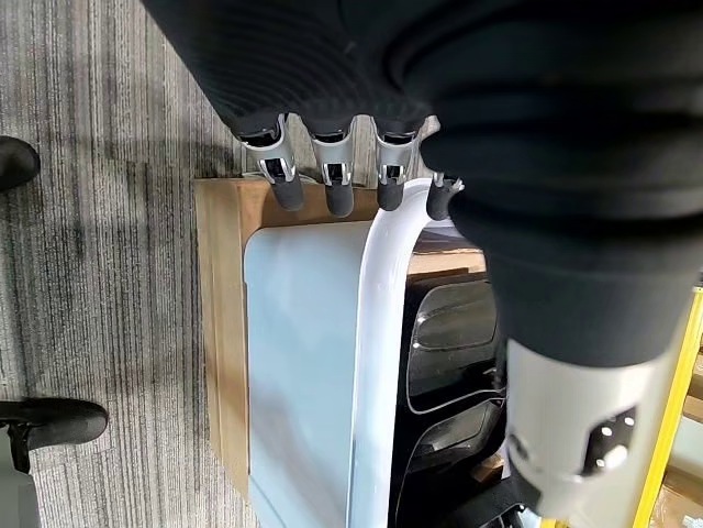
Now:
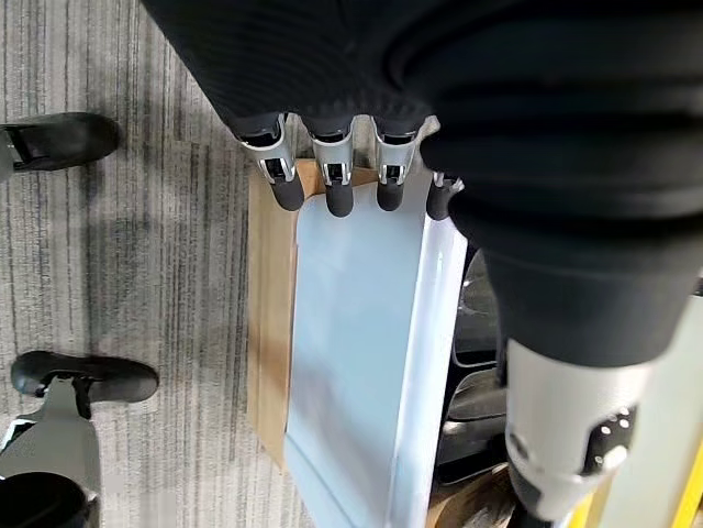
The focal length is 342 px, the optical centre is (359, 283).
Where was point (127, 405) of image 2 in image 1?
[75, 446]
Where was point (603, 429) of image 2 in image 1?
on the gripper
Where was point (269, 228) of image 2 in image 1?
[218, 249]
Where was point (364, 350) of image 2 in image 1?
[318, 386]
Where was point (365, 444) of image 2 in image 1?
[324, 484]
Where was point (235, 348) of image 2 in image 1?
[192, 374]
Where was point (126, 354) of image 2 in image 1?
[69, 393]
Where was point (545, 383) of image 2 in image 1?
on the gripper
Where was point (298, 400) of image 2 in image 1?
[258, 432]
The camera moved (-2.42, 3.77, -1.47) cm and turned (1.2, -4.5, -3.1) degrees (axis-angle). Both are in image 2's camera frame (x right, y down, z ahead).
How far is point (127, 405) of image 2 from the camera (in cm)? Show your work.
Match in image 1: (75, 446)
Lens distortion: small
With the camera's turn undone = (75, 446) rotated by (-1.2, 4.5, 3.1) degrees = (107, 431)
Disparity in y = 431 − 405 = 26 px
Pixels from centre = 431 − 283 = 148 px
Depth = (focal length × move down − pixels from centre × move ahead) / disparity = (342 × 3.77 − 148 × (-1.47)) / 26 = (1289.34 − (-217.56)) / 26 = 1506.9 / 26 = 58.0 cm
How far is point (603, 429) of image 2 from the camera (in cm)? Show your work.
Match in image 1: it moves with the camera, so can't triangulate
Estimated depth ≈ 6.4 cm
